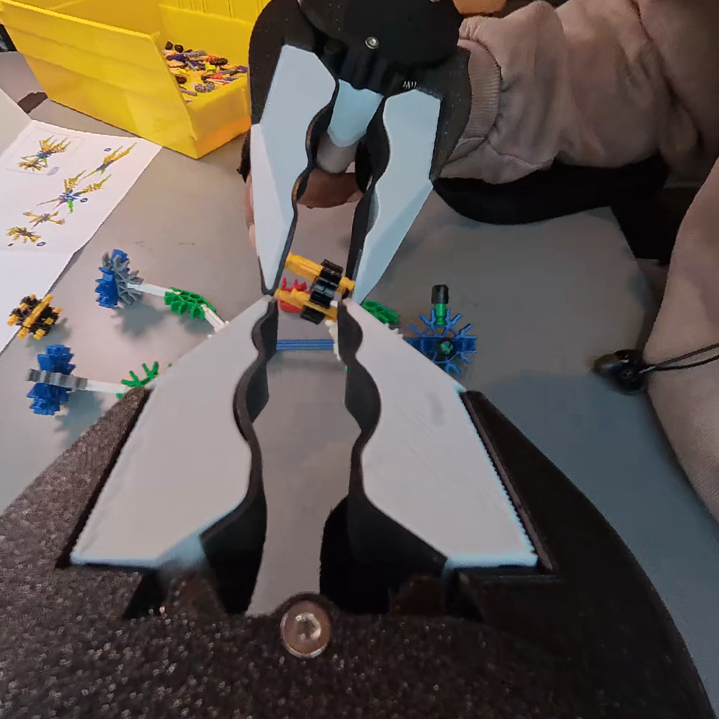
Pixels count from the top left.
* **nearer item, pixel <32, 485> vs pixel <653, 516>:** pixel <32, 485>
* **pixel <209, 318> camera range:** 10.3 in
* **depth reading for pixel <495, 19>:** 11.3 in
